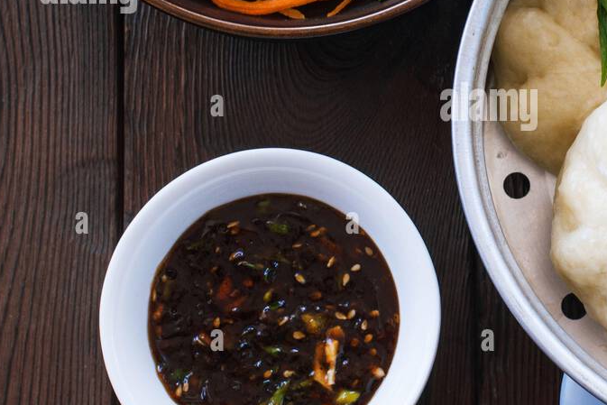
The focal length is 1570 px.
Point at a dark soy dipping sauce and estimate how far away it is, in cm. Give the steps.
Location: (272, 319)
Opposite edges: (160, 378), (382, 261)
Apparent span = √((382 − 160)² + (378 − 261)²) = 251 px
Physical span ≈ 8.0 cm
Distance = focal length × physical span ÷ apparent span = 1570 × 8.0 ÷ 251 = 50.0 cm
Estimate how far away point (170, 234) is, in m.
0.497
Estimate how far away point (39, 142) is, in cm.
55.1
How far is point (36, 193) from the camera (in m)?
0.551
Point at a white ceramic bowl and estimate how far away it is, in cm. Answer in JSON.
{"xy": [167, 234], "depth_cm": 49.6}
